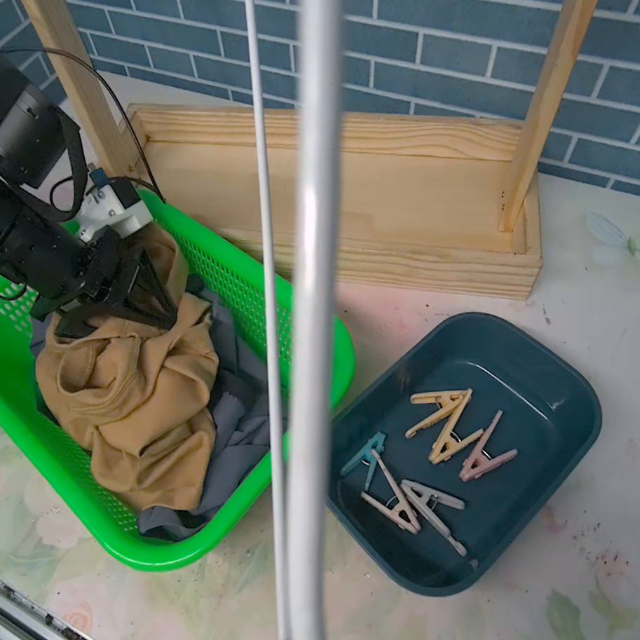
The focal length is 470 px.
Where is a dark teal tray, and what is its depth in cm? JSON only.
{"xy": [475, 350], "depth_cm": 49.5}
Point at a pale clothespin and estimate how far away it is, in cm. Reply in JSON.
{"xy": [479, 465], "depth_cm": 44.6}
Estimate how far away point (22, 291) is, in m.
0.509
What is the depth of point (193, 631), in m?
0.411
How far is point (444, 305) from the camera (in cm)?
55.1
